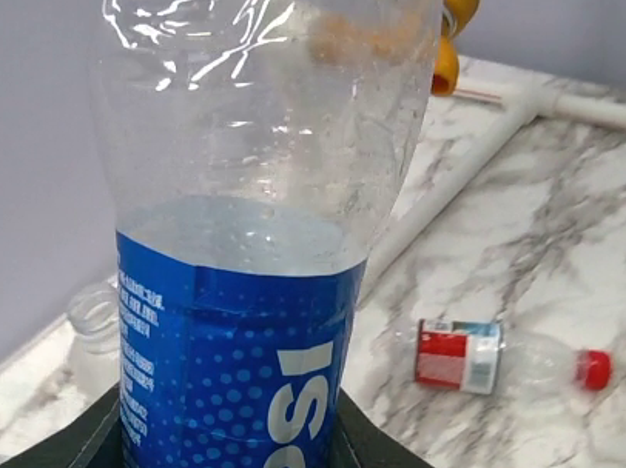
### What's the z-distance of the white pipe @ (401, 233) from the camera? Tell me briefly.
About 644 mm from the camera.

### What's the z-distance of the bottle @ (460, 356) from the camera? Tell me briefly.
About 489 mm from the camera.

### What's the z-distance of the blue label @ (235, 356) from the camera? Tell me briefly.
About 89 mm from the camera.

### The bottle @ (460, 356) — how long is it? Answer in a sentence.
It's about 155 mm long.

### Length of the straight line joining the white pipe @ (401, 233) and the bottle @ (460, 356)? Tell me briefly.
Somewhere around 197 mm.

